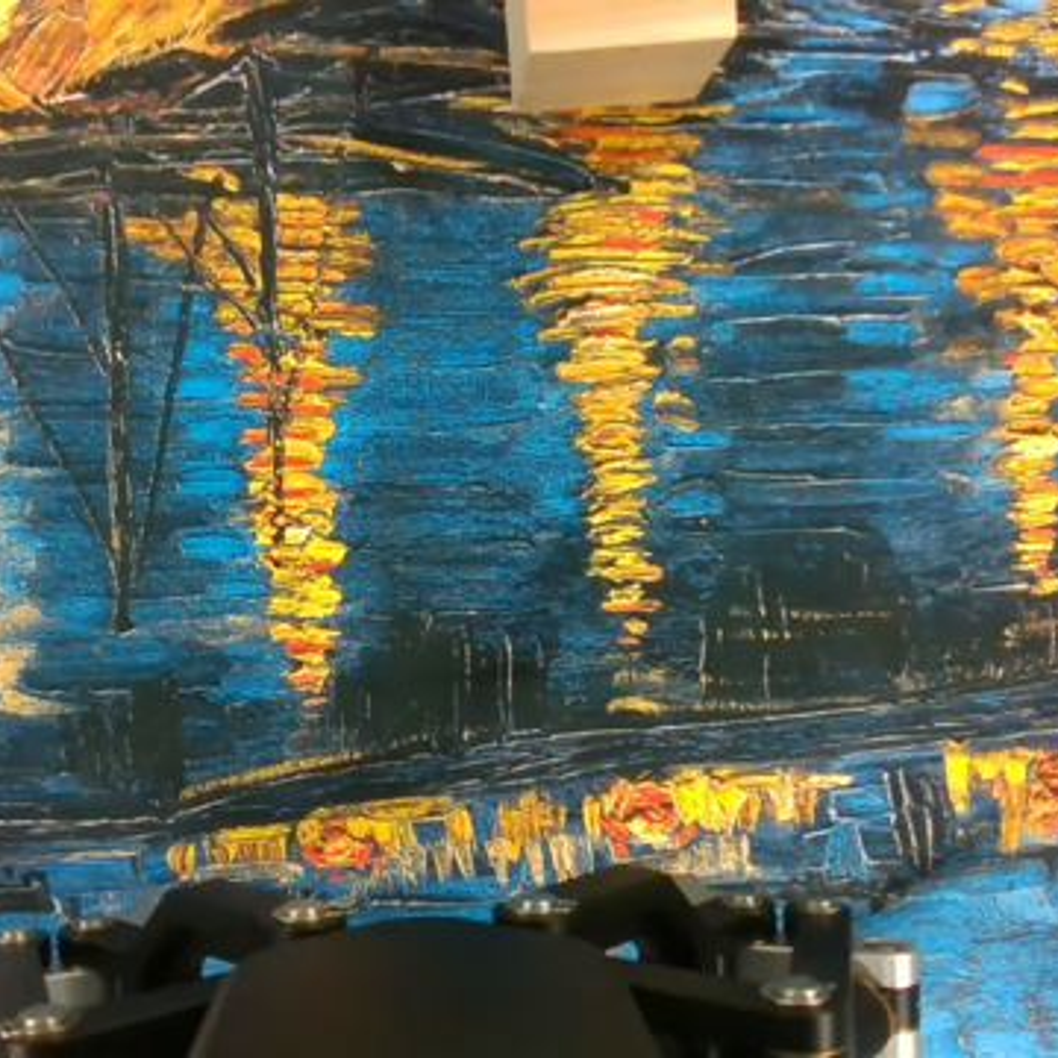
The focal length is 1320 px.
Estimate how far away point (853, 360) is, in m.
0.447
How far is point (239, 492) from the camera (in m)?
0.446
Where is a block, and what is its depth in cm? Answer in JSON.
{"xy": [603, 54], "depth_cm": 39.4}
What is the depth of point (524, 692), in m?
0.448
